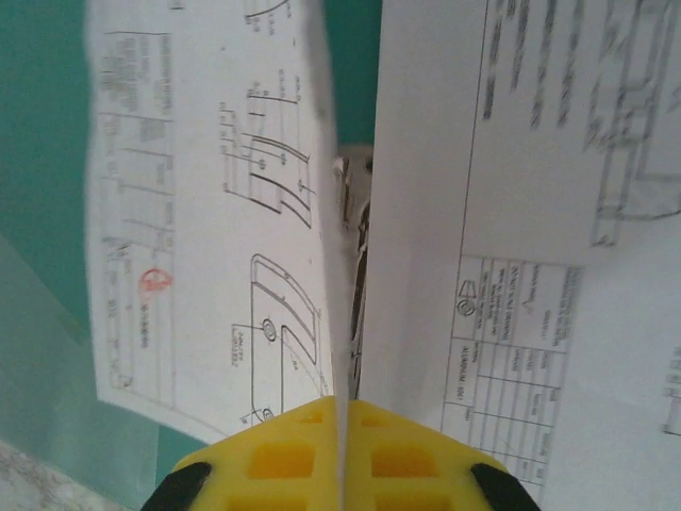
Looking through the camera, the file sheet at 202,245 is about 6.8 inches away.
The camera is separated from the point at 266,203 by 6.2 inches.
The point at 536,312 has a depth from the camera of 5.2 inches.
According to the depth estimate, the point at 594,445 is 5.3 inches from the camera.
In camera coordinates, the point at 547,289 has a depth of 5.1 inches.
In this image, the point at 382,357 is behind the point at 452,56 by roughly 1.1 inches.
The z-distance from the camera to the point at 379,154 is 5.4 inches.
